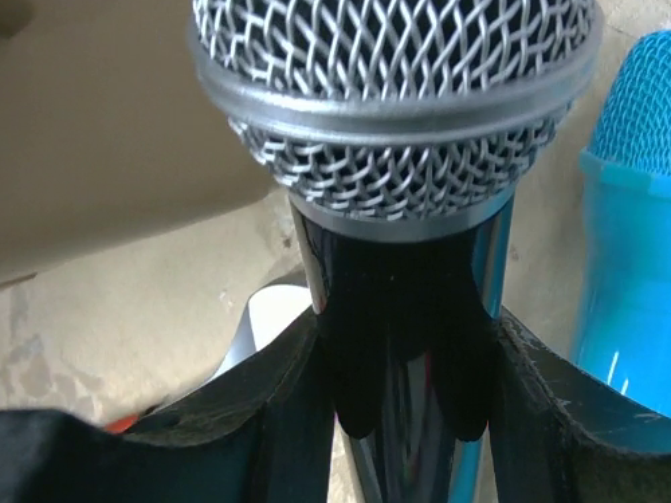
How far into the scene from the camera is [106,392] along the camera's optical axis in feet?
0.995

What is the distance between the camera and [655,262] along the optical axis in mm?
127

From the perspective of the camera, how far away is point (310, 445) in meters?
0.104

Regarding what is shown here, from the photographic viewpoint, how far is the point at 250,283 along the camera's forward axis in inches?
9.59

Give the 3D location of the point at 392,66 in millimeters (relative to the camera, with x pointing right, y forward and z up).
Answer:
(6, 64, 20)

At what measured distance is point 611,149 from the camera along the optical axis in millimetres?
130

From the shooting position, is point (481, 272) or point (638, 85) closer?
point (481, 272)

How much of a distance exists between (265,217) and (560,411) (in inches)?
6.65

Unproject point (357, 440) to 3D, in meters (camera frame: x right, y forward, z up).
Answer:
(0.005, 0.123, -0.040)

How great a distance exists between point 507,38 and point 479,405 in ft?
0.256

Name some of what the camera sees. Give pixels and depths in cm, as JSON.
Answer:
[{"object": "microphone", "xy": [396, 35], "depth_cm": 6.2}]

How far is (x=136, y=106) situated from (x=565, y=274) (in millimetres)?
134

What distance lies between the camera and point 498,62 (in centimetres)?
6.5

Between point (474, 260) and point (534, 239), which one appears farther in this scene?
point (534, 239)

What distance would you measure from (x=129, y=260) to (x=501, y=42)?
23.9cm

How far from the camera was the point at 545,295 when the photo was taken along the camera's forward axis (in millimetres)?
183

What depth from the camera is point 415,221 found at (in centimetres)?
8.1

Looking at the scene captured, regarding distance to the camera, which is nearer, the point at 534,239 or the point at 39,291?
the point at 534,239
